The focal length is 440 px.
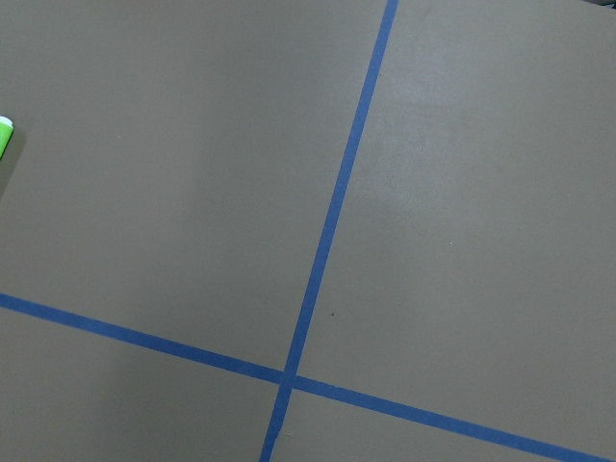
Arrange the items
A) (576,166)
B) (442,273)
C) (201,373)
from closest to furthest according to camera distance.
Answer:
1. (201,373)
2. (442,273)
3. (576,166)

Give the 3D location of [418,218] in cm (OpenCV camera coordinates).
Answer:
(9.3, -0.9, 37.5)

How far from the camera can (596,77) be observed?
1.342 ft

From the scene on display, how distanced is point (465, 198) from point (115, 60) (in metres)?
0.331

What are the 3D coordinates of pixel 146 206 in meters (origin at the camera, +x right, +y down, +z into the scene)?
(-0.134, -0.019, 0.369)

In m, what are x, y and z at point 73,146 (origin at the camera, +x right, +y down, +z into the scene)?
(-0.200, -0.070, 0.377)

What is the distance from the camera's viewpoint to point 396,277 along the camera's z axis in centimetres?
36.5

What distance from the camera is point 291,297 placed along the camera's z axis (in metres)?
0.358

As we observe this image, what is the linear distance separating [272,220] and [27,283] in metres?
0.201

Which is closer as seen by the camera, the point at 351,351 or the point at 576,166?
the point at 351,351

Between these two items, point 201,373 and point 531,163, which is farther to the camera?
point 531,163

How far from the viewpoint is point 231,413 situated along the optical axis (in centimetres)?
33.9

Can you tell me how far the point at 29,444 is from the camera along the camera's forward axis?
1.079 ft

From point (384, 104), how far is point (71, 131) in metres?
0.272

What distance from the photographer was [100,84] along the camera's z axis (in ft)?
1.278

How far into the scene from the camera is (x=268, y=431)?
33.7cm

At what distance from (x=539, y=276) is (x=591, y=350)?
70 mm

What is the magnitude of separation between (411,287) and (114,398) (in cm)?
24.8

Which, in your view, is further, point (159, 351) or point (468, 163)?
point (468, 163)

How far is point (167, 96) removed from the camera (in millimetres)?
390

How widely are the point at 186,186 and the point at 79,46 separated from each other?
6.49 inches

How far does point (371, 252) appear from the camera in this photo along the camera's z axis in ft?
1.208

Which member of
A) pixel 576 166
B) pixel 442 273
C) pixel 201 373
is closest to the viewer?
pixel 201 373
